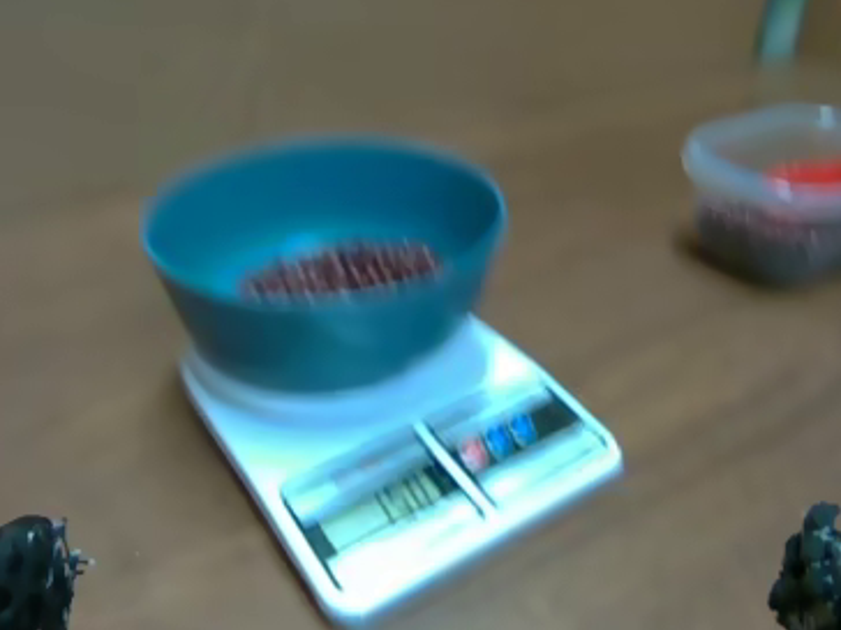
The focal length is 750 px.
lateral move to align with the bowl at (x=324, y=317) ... 4.3 cm left.
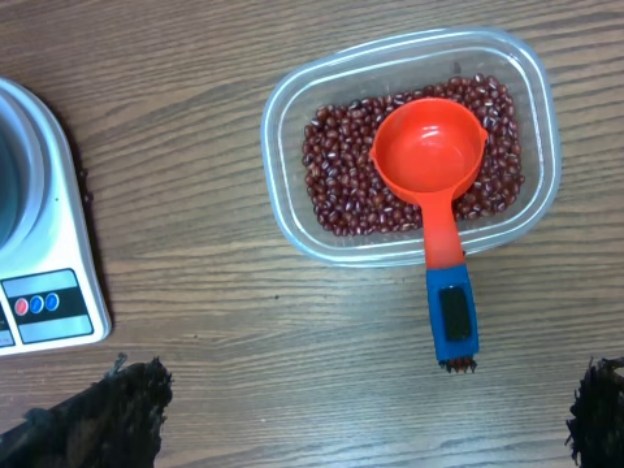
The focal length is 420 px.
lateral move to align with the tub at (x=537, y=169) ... 8.6 cm right.
